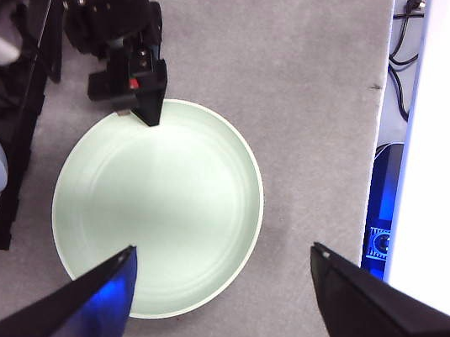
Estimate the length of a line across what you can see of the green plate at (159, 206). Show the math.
Real size ≈ 19.9 cm
Opposite edges: (71, 150), (246, 260)
Size in pixels = √((246 − 71)² + (260 − 150)²) = 207 px
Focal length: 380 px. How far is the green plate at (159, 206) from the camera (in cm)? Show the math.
Depth = focal length × real size / size in pixels = 380 × 19.9 / 207 = 36.5 cm
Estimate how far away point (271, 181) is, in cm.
35.7
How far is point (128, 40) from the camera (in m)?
0.32
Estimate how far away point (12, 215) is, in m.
0.40
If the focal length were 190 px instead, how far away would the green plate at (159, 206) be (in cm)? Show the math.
Depth = focal length × real size / size in pixels = 190 × 19.9 / 207 = 18.3 cm
